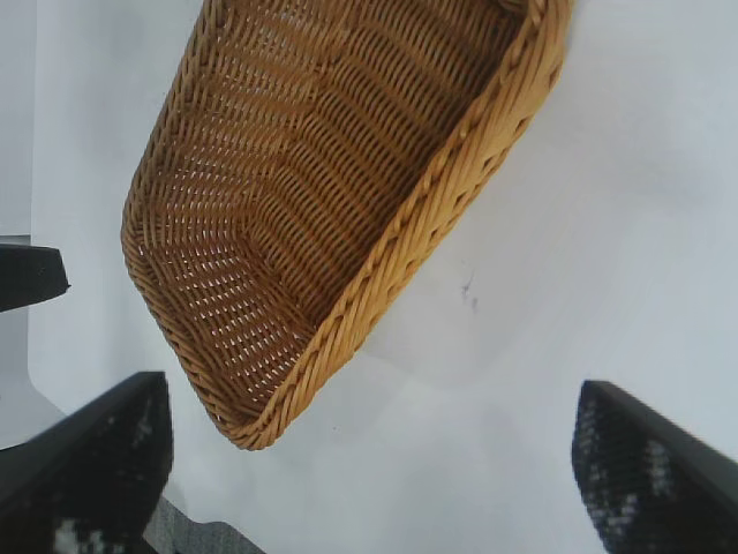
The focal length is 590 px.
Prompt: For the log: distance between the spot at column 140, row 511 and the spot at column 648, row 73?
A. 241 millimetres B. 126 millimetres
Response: A. 241 millimetres

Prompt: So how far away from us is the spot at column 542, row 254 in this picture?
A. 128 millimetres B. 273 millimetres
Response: B. 273 millimetres

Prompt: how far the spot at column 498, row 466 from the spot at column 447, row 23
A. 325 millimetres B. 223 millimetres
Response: B. 223 millimetres

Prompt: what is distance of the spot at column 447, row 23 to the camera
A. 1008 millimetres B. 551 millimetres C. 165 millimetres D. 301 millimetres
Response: D. 301 millimetres

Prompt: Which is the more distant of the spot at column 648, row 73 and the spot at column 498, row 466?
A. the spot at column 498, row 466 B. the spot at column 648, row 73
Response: A. the spot at column 498, row 466

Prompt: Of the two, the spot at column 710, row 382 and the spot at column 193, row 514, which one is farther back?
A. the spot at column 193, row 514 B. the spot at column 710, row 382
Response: A. the spot at column 193, row 514

